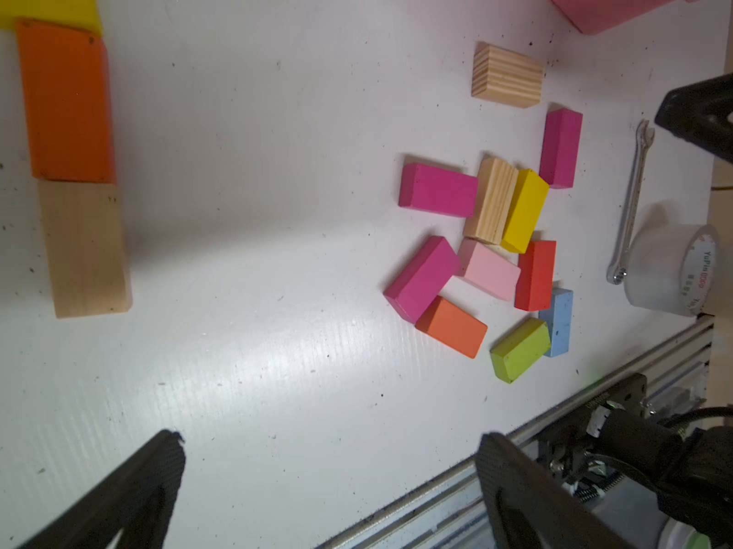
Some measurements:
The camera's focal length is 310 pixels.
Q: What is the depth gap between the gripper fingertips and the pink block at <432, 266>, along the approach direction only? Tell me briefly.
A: It's 0.140 m.
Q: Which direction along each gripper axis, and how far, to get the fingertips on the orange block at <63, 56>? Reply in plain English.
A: Roughly 0.116 m to the left, 0.107 m up and 0.095 m forward.
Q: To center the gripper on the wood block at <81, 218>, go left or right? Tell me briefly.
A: For the wood block at <81, 218>, it's left.
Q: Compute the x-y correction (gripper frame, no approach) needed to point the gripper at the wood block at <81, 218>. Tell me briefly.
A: Go 0.116 m to the left and 0.045 m up.
